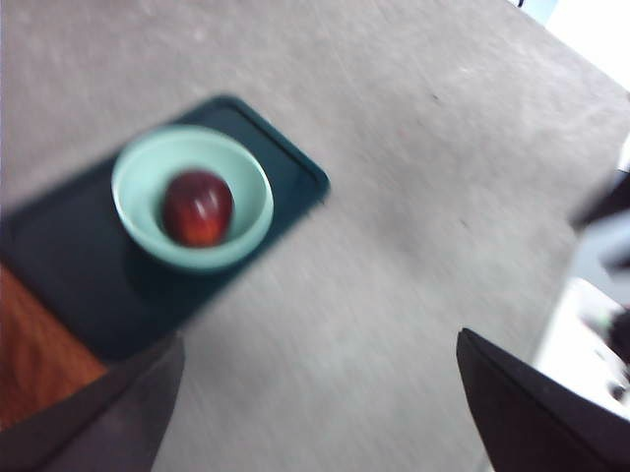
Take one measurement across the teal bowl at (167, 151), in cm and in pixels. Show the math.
Actual size: about 12.3 cm
Opposite edges: (126, 230), (259, 164)
Size in the image = sqrt((259 - 126)^2 + (230 - 164)^2) = 148 px
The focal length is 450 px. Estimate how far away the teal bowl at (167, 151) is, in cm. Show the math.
Distance = focal length * actual size / size in the image = 450 * 12.3 / 148 = 37.4 cm
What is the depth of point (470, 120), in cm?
60.2
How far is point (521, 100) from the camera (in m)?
0.660
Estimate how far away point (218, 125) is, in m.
0.471
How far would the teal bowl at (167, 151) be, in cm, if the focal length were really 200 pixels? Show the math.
Distance = focal length * actual size / size in the image = 200 * 12.3 / 148 = 16.6 cm
